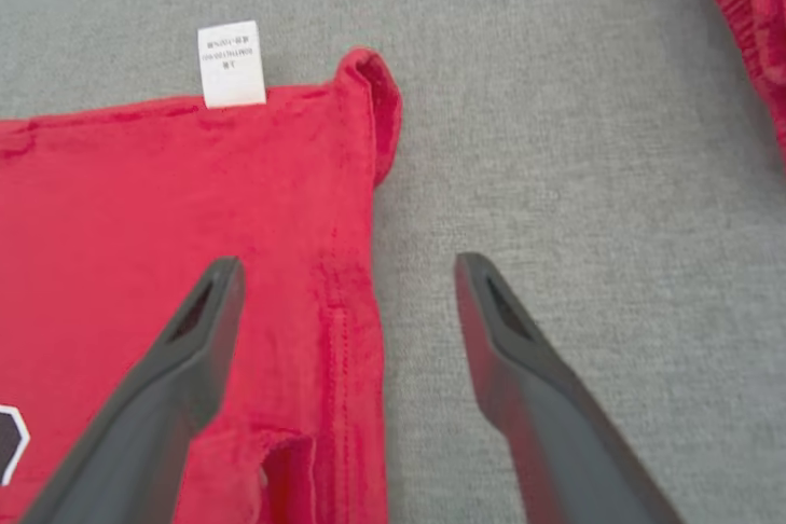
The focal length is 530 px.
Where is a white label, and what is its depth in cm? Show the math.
Position in the image: (229, 42)
Edges: (226, 24), (236, 105)
Size in pixels = sqrt((236 - 226)^2 + (105 - 24)^2) = 82 px
True size ≈ 3.4 cm
Depth = focal length * true size / size in pixels = 530 * 3.4 / 82 = 22.0 cm
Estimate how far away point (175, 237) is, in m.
0.22
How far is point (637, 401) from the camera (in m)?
0.15
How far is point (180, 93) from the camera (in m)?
0.25
